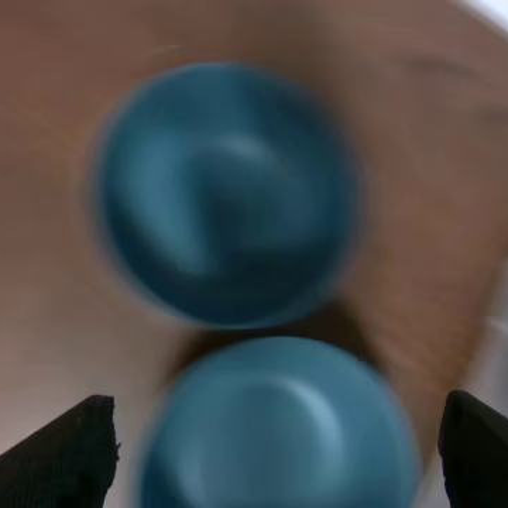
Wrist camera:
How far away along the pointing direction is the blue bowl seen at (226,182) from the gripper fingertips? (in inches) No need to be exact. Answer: Roughly 10 in.
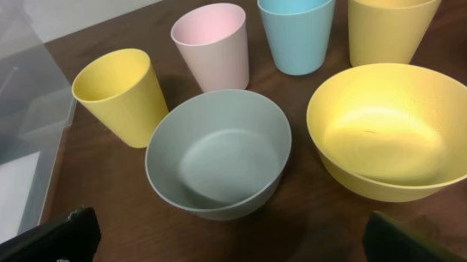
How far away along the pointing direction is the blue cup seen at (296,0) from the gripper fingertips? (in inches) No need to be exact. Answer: Roughly 10 in.
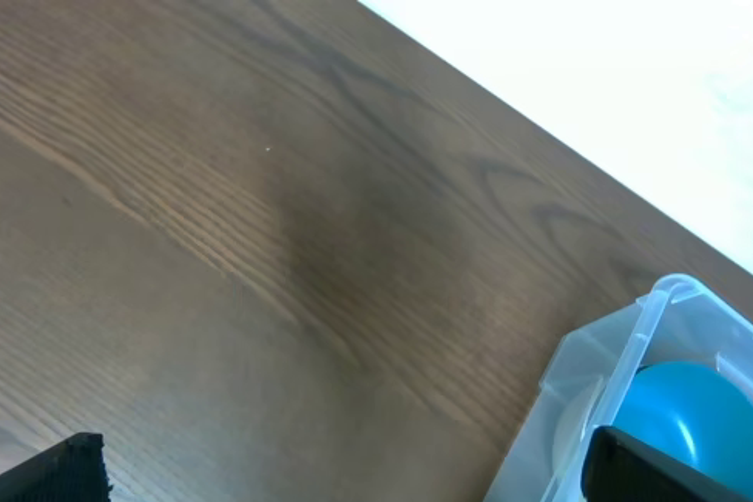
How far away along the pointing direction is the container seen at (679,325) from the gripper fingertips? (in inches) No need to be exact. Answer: Roughly 11 in.
